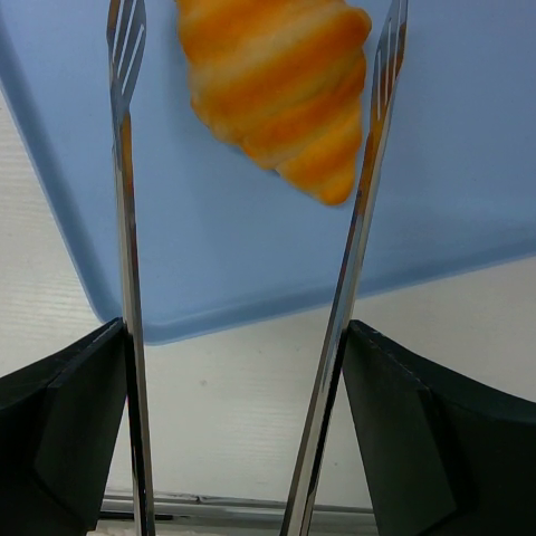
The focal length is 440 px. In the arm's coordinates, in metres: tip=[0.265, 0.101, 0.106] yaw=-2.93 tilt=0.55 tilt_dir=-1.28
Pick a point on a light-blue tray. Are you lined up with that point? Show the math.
Light-blue tray: pixel (488, 183)
Going straight down, the gripper lands at: (247, 247)
Error right in the image: about 0.127 m
Error up in the image: about 0.035 m
Image right, in the arm's axes = (cos(yaw), sin(yaw)) = (cos(-2.93), sin(-2.93)) = (-0.978, -0.210)
Image up, in the arm's axes = (-sin(yaw), cos(yaw)) = (0.210, -0.978)
Move = error right * image right + error up * image up = 0.127 * (-0.978, -0.210) + 0.035 * (0.210, -0.978) = (-0.117, -0.061) m
Target = tip + move = (0.265, 0.101) + (-0.117, -0.061) = (0.148, 0.040) m
Distance to move = sqrt((-0.117)^2 + (-0.061)^2) = 0.132 m
Lined up (within 0.02 m)? 0.132 >= 0.02, so no
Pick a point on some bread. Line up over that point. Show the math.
Bread: pixel (277, 66)
Going straight down, the gripper lands at: (247, 247)
Error right in the image: about 0.014 m
Error up in the image: about 0.088 m
Image right, in the arm's axes = (cos(yaw), sin(yaw)) = (cos(-2.93), sin(-2.93)) = (-0.978, -0.210)
Image up, in the arm's axes = (-sin(yaw), cos(yaw)) = (0.210, -0.978)
Move = error right * image right + error up * image up = 0.014 * (-0.978, -0.210) + 0.088 * (0.210, -0.978) = (0.005, -0.089) m
Target = tip + move = (0.265, 0.101) + (0.005, -0.089) = (0.270, 0.012) m
Distance to move = sqrt(0.005^2 + (-0.089)^2) = 0.089 m
Lined up to begin with (within 0.02 m)? 0.089 >= 0.02, so no
